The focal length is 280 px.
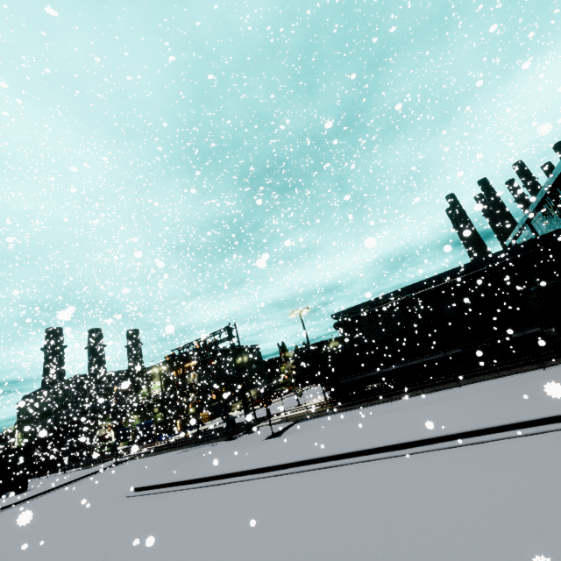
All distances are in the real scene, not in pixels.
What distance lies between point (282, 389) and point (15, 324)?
224ft

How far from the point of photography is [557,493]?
5133mm

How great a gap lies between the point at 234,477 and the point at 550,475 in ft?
34.8

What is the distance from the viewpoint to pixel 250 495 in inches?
373

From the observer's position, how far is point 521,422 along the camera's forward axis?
27.0ft

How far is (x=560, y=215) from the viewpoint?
109ft

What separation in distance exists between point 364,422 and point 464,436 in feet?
19.5

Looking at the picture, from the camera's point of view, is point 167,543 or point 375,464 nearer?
point 167,543

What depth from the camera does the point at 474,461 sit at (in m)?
7.26

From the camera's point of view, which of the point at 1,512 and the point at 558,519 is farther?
the point at 1,512

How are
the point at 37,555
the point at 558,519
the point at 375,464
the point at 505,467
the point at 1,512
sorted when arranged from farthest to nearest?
the point at 1,512
the point at 37,555
the point at 375,464
the point at 505,467
the point at 558,519

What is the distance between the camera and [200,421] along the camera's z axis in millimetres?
51156

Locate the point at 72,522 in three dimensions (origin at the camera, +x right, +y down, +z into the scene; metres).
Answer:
(-9.31, 10.84, 12.55)

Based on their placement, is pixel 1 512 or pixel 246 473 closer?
pixel 246 473

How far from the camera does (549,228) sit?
3816 centimetres

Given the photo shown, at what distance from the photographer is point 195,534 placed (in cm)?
779

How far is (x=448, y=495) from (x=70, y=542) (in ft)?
42.2

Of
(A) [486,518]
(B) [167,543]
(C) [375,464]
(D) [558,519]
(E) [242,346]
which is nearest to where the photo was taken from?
(D) [558,519]

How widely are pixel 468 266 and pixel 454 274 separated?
197cm

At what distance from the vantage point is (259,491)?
31.6ft

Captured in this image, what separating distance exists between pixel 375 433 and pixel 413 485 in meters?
4.75

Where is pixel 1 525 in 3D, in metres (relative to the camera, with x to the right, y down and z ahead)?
(-16.27, 14.28, 16.34)

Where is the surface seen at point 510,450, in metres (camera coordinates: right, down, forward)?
(5.99, 4.42, 7.30)
